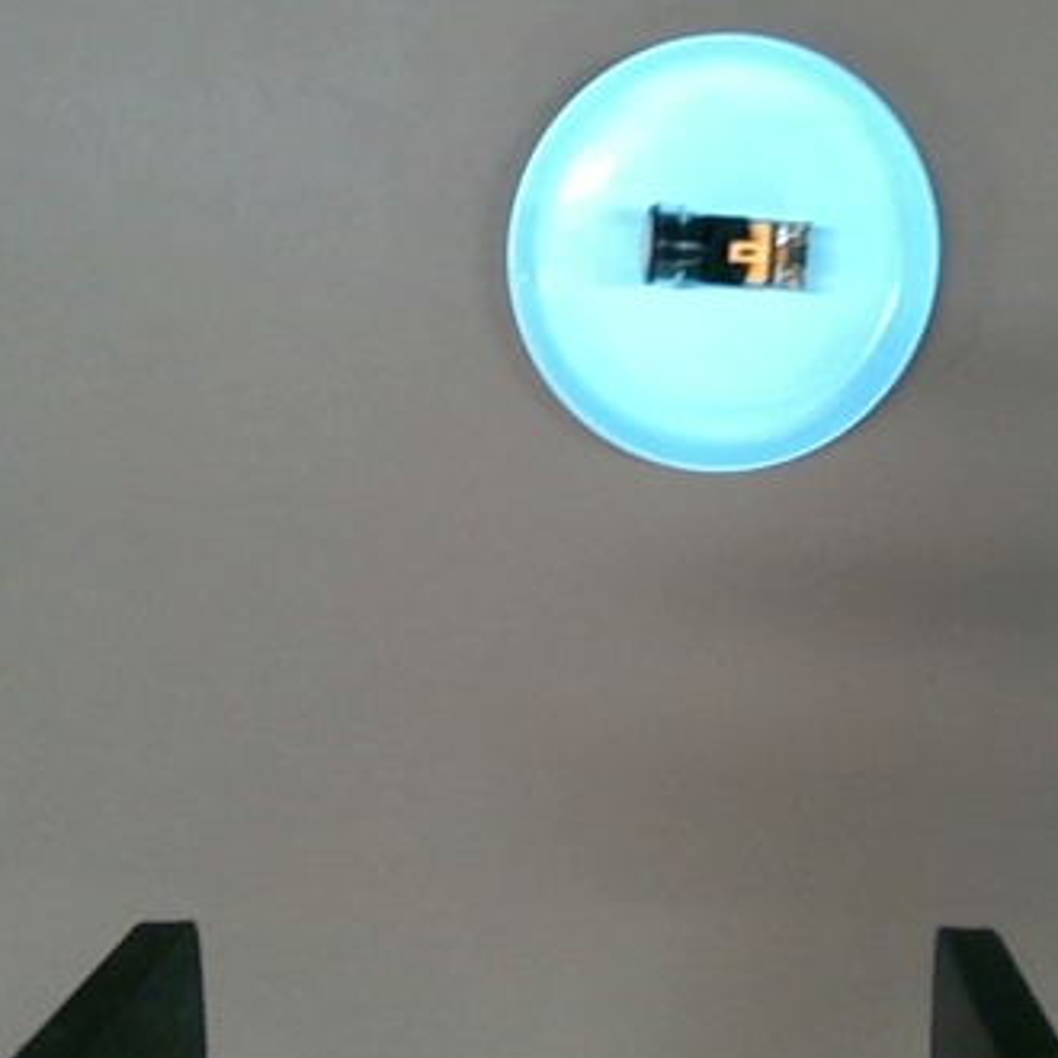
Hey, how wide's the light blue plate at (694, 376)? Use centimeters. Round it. 19 cm
